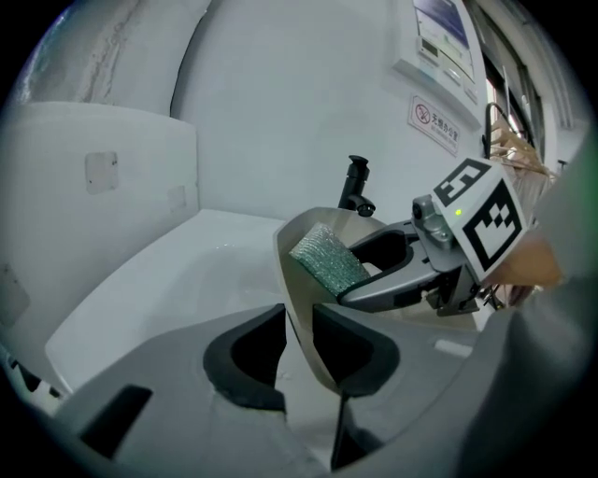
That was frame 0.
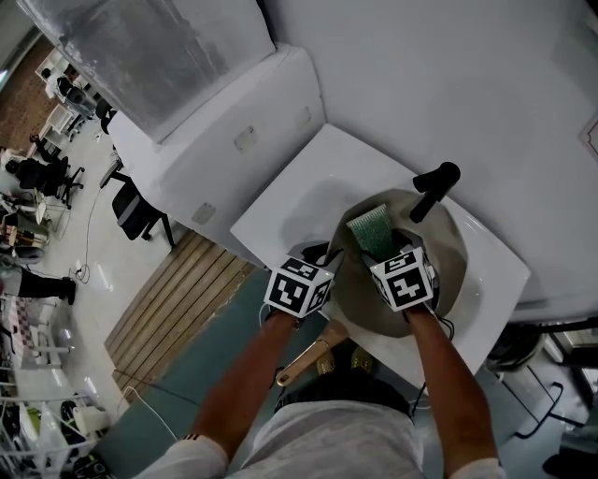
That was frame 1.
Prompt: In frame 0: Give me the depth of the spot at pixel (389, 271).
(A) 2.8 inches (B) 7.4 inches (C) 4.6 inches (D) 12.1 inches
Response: C

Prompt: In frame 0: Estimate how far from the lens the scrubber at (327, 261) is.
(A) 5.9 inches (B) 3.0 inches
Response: A

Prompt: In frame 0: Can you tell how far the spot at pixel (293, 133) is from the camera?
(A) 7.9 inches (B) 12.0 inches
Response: B

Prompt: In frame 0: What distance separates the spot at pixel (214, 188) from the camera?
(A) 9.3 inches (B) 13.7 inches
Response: B

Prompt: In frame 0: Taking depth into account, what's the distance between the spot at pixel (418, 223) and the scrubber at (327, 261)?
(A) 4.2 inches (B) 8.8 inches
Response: A

